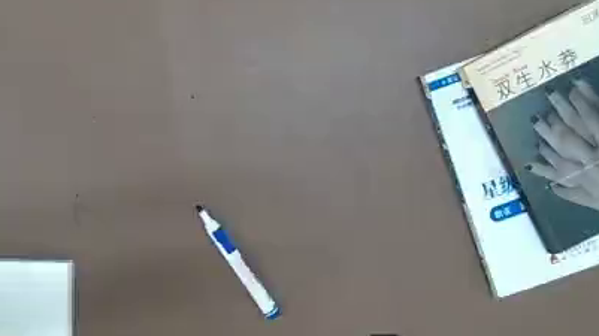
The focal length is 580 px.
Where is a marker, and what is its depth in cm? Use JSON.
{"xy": [238, 263], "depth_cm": 58.3}
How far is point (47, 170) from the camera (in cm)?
59.3
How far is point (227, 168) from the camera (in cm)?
59.1
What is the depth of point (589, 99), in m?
0.560
